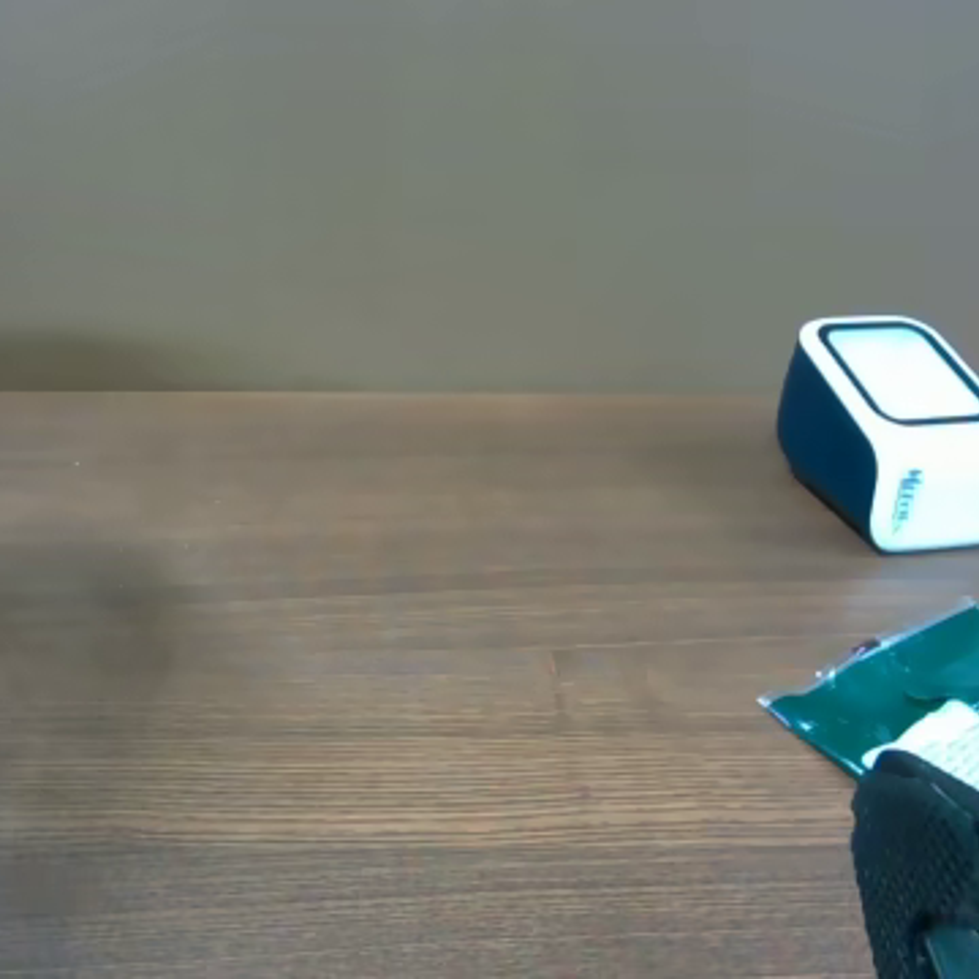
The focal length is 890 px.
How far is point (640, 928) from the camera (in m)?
0.271
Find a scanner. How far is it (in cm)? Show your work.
Position in the image: (906, 431)
Opposite edges: (826, 508), (967, 368)
Apparent size = sqrt((967 - 826)**2 + (508 - 368)**2) = 199 px
Actual size ~ 10.7 cm
Depth = focal length * actual size / apparent size = 890 * 10.7 / 199 = 47.9 cm
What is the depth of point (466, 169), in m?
0.558
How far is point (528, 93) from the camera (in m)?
0.536
